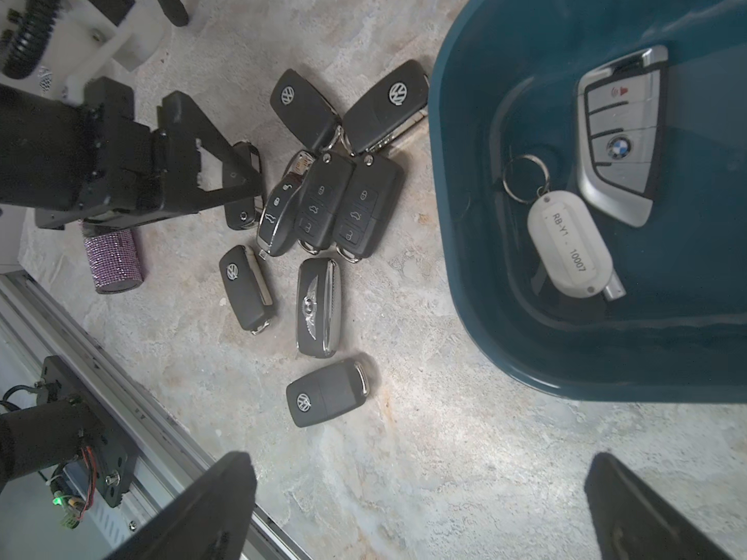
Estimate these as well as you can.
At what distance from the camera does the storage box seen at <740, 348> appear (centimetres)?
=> 14.7 centimetres
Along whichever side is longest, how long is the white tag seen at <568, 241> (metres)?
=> 0.056 metres
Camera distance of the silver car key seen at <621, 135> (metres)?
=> 0.170 metres
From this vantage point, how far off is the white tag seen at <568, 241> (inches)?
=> 7.1 inches
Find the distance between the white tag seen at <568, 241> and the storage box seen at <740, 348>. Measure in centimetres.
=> 8.1 centimetres
